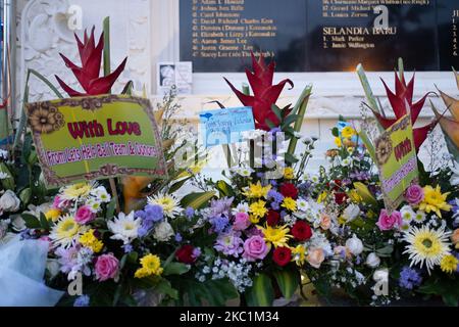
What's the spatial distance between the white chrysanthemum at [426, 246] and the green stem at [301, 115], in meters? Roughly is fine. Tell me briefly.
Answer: Roughly 0.4 metres in a straight line.
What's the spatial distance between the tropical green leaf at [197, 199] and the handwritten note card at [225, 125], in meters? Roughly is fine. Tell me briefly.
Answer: Roughly 0.2 metres in a straight line.
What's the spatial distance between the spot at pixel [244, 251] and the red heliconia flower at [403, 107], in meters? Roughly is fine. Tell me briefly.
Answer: Roughly 0.6 metres in a straight line.
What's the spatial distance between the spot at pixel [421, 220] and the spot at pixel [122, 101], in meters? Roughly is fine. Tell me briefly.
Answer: Roughly 0.8 metres in a straight line.
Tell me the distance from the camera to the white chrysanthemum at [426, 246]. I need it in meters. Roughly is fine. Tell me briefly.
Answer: About 1.6 metres from the camera.
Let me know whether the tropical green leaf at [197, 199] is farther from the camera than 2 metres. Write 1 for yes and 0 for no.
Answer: 0
